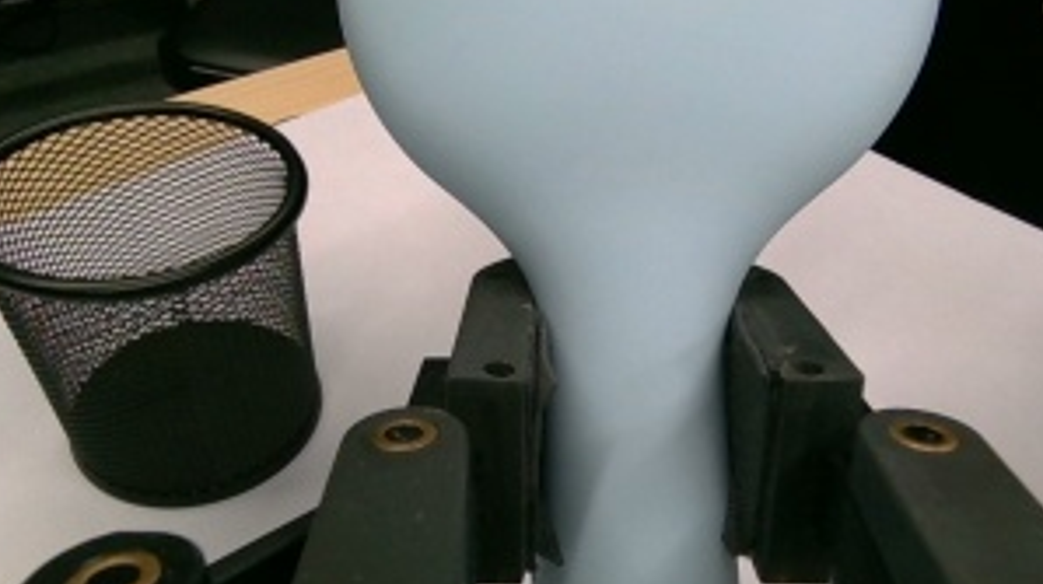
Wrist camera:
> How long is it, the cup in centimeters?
12.7 cm
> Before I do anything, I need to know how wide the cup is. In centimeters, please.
8.3 cm
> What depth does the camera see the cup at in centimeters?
18.5 cm
